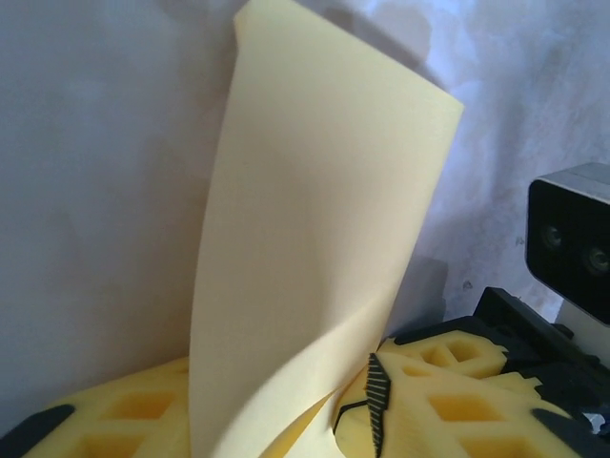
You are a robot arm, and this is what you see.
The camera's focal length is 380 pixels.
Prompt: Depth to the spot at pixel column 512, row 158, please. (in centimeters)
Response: About 16.3 cm

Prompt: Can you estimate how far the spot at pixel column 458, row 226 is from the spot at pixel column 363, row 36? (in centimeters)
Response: About 9.5 cm

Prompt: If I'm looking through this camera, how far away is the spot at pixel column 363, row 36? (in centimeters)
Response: About 8.8 cm

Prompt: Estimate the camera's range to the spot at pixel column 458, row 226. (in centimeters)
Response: About 15.4 cm

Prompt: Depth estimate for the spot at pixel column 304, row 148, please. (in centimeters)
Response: About 8.0 cm

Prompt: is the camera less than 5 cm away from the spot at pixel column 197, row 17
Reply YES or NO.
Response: NO

